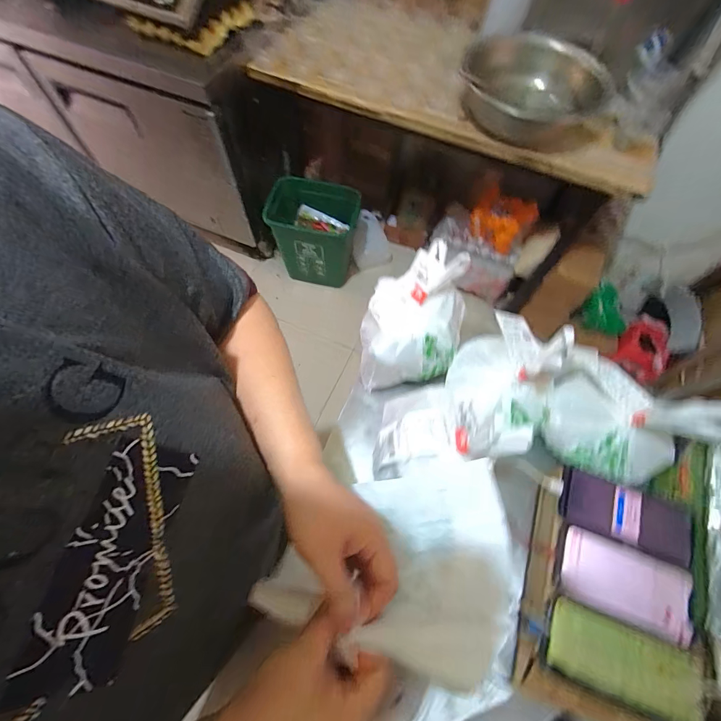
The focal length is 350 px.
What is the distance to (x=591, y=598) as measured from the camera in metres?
0.415

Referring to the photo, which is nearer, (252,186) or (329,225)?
(252,186)

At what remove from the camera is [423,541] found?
0.374 metres

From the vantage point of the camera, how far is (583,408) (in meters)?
0.534

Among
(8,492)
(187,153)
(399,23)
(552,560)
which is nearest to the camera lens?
(8,492)

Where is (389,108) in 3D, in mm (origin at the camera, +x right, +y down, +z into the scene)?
(83, -714, 1002)

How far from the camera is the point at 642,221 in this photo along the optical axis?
1.245 meters

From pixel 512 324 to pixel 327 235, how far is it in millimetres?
916

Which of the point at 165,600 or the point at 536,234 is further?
the point at 536,234

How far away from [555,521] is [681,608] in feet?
0.488

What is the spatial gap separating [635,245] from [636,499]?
1.190 meters

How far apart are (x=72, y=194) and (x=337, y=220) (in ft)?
4.507

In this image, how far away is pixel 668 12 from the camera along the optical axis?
1.120m

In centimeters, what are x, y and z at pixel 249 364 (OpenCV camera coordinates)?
(-10.7, 0.4, 34.2)

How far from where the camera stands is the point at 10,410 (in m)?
0.160

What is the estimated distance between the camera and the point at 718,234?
1.139m

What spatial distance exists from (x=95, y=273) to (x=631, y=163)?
3.743 ft

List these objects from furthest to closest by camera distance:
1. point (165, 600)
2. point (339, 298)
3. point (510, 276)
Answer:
point (339, 298), point (510, 276), point (165, 600)

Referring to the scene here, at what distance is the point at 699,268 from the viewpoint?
3.924ft

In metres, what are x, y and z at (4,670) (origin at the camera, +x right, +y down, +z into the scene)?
(-0.156, 0.136, 0.156)

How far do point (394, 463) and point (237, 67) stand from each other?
4.035ft

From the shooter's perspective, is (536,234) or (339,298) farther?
(339,298)

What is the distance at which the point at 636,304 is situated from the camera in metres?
1.374
